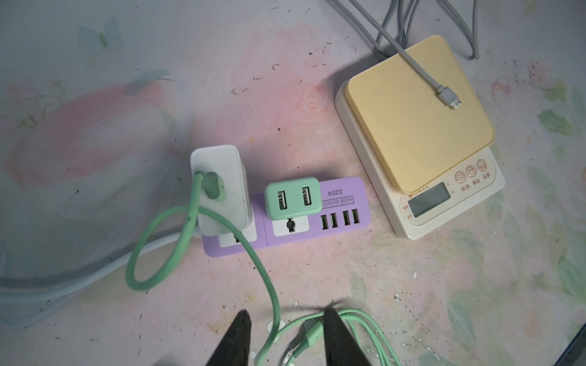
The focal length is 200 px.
Going by the hand-eye camera, the hand must shift toward the yellow-topped scale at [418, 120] up.
In the wrist view, the vertical jog that puts the tool tip in line with the white adapter is 4.3 cm up.
Straight-line range from the fingertips to the green USB charger: 7.0 cm.
Along the camera's viewing axis, the white adapter is 13.2 cm out.
In the photo, the yellow-topped scale is found to the right of the gripper.
The straight-line distance between the gripper tips and the purple power strip is 12.3 cm.
